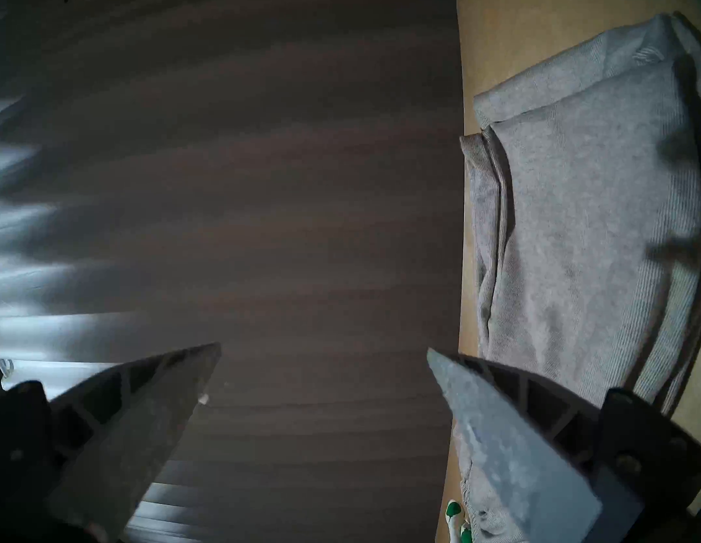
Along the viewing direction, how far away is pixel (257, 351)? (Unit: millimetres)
1104 millimetres from the camera.
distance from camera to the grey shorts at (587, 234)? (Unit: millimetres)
Around 197 millimetres.
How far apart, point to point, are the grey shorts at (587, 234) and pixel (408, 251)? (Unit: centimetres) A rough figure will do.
About 78 centimetres, straight-line.
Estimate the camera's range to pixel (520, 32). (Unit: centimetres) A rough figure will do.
That's 24 centimetres.
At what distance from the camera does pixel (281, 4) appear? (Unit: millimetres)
Around 707 millimetres.
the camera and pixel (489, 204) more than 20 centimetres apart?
Yes.
